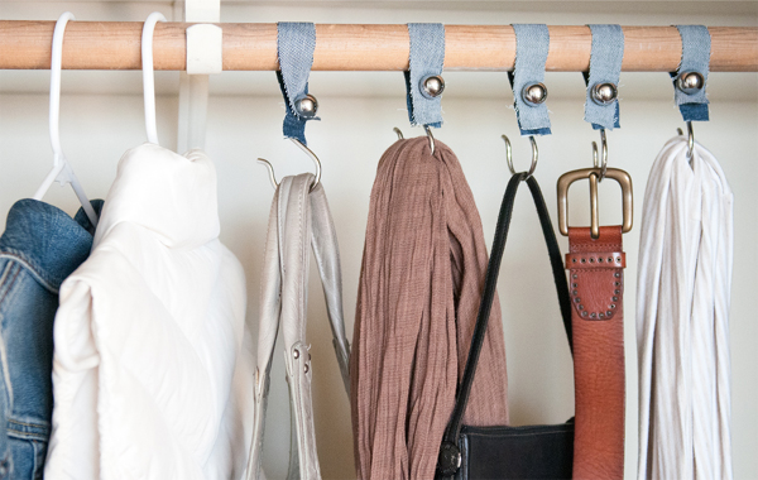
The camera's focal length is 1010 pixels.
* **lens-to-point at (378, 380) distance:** 683mm
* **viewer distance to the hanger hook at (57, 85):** 667mm
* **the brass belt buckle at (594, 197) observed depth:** 729mm
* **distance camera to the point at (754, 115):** 930mm
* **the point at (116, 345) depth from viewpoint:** 565mm
